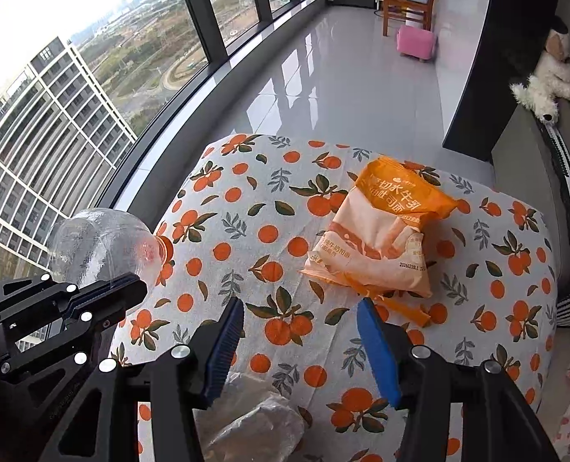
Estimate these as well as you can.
Pixel (447, 372) and pixel (344, 435): which of them is farther from the lens?
Options: pixel (344, 435) | pixel (447, 372)
Answer:
pixel (344, 435)
Compute the depth of pixel (121, 261) in camera coordinates.
Options: 5.6 inches | 3.5 inches | 2.2 inches
Answer:
5.6 inches
Distance of pixel (346, 142) from the lens?
Options: 143.0 inches | 249.5 inches | 82.0 inches | 47.0 inches
Answer:
47.0 inches
Between pixel (501, 119) and pixel (378, 112), which is further from where the shot was taken?
Options: pixel (378, 112) | pixel (501, 119)
Answer:
pixel (378, 112)
So how far away from us is pixel (183, 195) in this picture?
Options: 13.6 inches | 6.5 inches | 58.5 inches | 28.2 inches
Answer:
13.6 inches
What is the distance between pixel (344, 435) and pixel (346, 142), measured point to point?
Options: 23.5 inches | 48.1 inches
Answer:
48.1 inches
